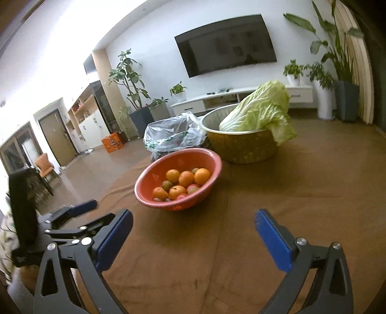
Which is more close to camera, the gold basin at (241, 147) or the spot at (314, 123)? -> the gold basin at (241, 147)
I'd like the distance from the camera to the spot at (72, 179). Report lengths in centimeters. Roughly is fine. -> 250 centimeters
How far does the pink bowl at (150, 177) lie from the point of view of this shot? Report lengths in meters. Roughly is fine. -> 0.36 meters
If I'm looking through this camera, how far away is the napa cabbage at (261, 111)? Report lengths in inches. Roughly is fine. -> 10 inches
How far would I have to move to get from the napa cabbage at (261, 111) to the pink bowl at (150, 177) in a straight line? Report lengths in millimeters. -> 296 millimeters
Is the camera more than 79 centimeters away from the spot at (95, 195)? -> yes
